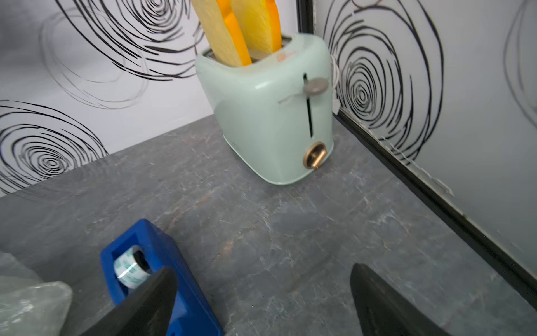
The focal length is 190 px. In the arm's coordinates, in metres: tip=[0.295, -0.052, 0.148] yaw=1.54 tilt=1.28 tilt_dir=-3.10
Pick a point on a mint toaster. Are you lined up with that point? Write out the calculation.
Mint toaster: pixel (270, 116)
Where the gripper would land, going straight down: (297, 325)
Error right in the image ≈ 0.005 m (measured parallel to the ground, though from here the point appears left of the landing spot)
Error up in the image ≈ 0.148 m
Image right, in the arm's axes = (cos(yaw), sin(yaw)) = (cos(1.54), sin(1.54)) = (0.031, 1.000)
Image up, in the arm's axes = (-sin(yaw), cos(yaw)) = (-1.000, 0.031)
Move = error right * image right + error up * image up = 0.005 * (0.031, 1.000) + 0.148 * (-1.000, 0.031) = (-0.148, 0.010) m
Goal = tip + move = (0.295, -0.052) + (-0.148, 0.010) = (0.147, -0.042) m
Length of the move = sqrt((-0.148)^2 + 0.010^2) = 0.148 m
Lined up (within 0.02 m)? 0.148 >= 0.02, so no
